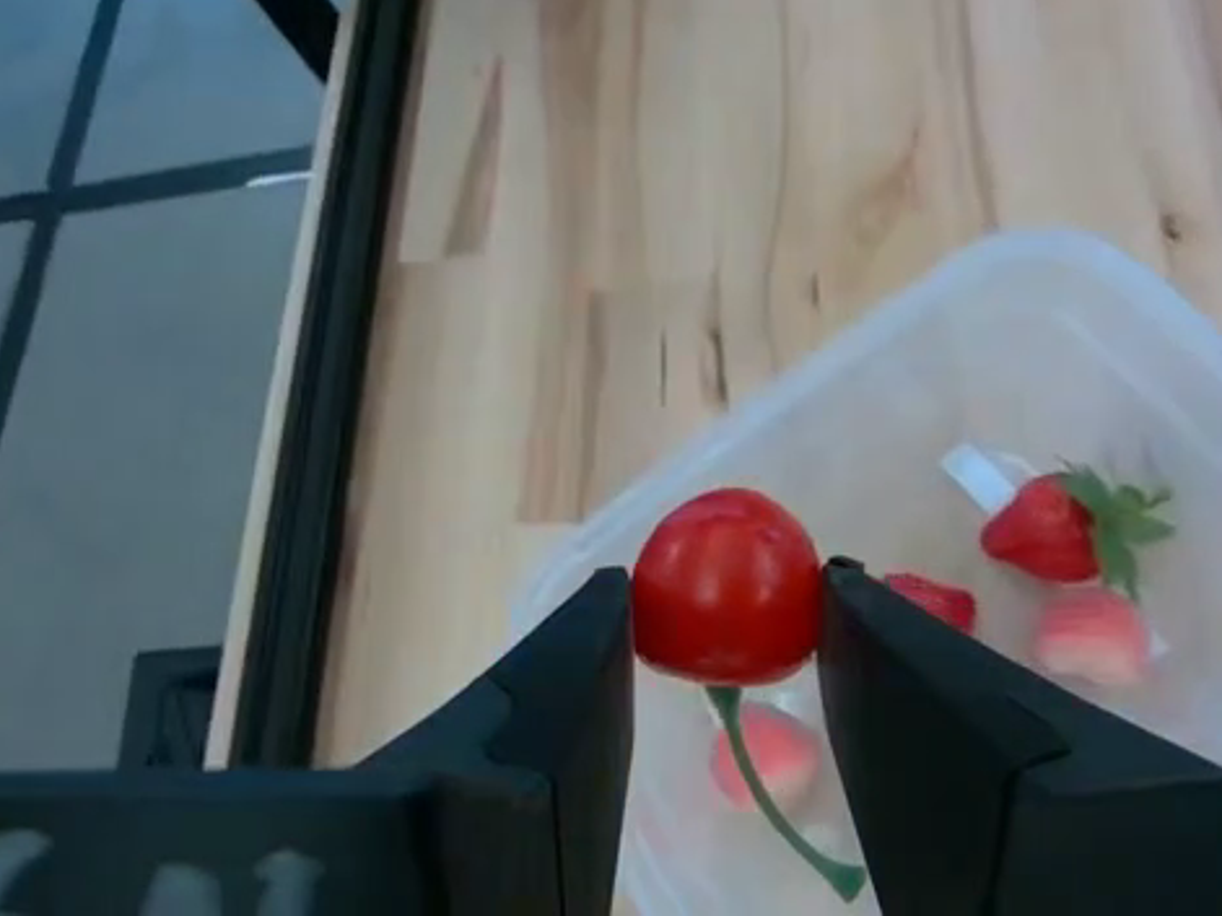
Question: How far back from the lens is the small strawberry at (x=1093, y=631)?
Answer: Estimated at 220 mm.

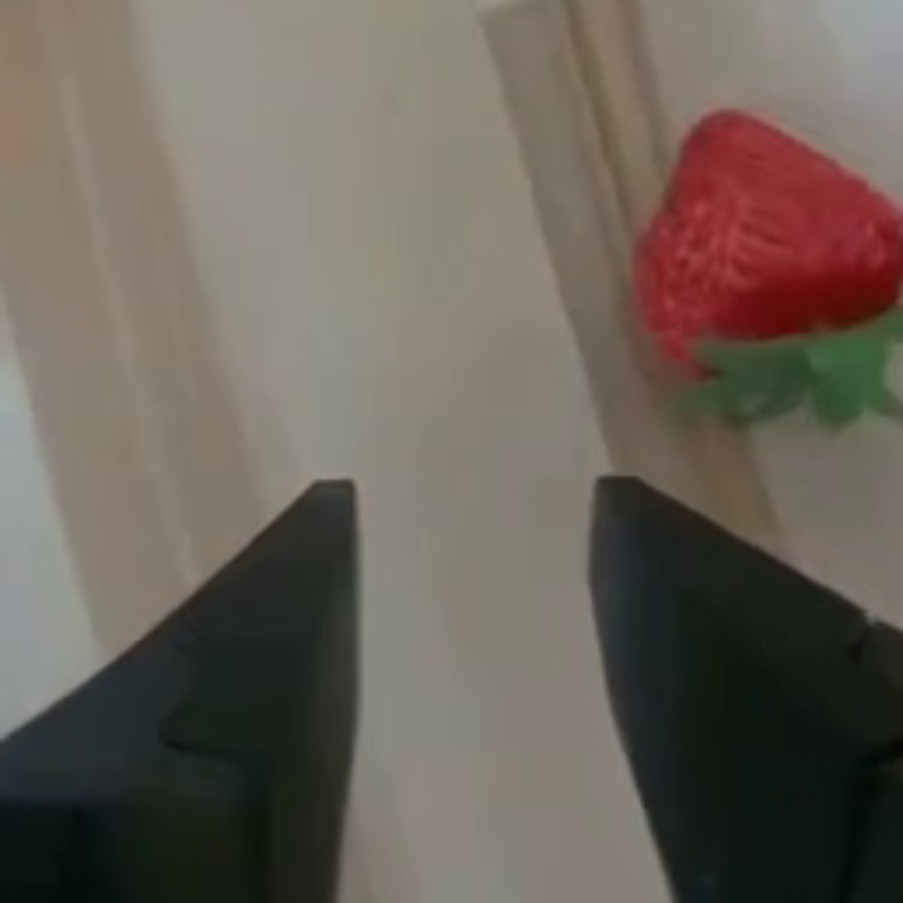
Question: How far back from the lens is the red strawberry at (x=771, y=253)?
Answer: Estimated at 135 mm.

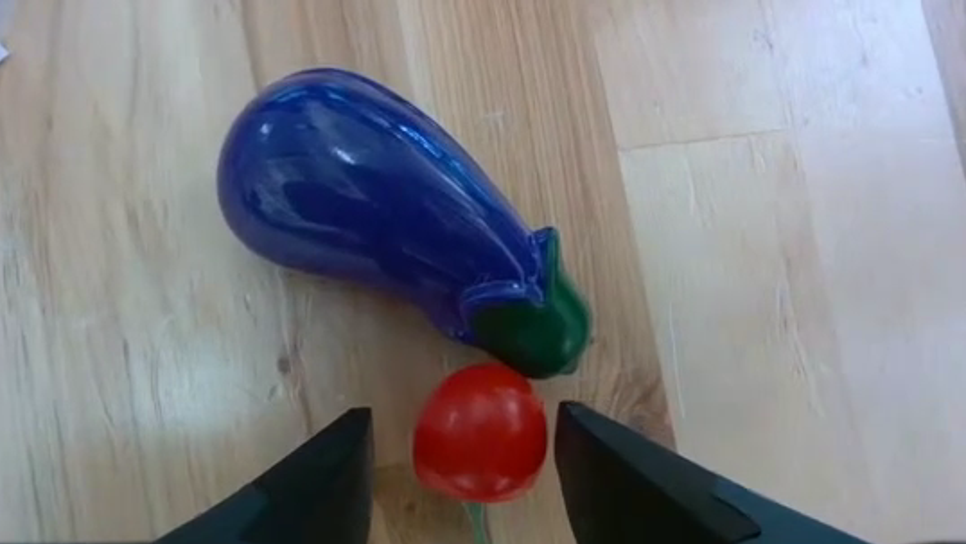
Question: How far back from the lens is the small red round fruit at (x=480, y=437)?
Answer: Estimated at 99 mm.

